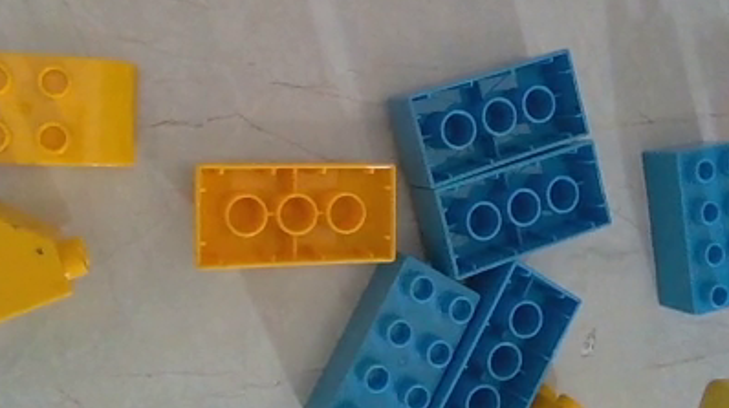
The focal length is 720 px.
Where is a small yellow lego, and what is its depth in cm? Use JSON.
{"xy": [6, 264], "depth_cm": 19.0}
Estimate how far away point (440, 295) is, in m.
0.241
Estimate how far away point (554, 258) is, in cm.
27.5
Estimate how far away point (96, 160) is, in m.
0.211
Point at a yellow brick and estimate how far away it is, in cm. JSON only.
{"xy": [28, 108], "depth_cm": 20.2}
